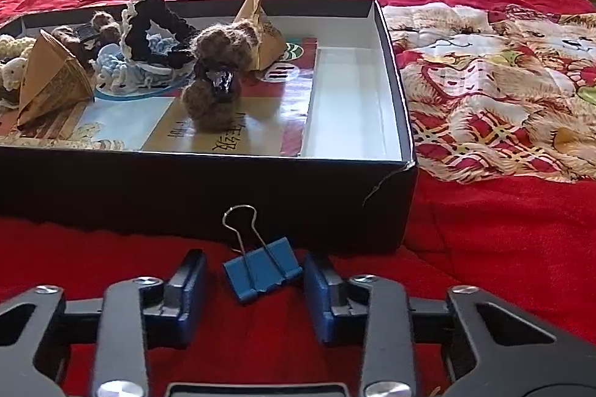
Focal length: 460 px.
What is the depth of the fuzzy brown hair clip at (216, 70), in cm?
24.7
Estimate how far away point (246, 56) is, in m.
0.233
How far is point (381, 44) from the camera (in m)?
0.283
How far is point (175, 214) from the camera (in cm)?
17.9
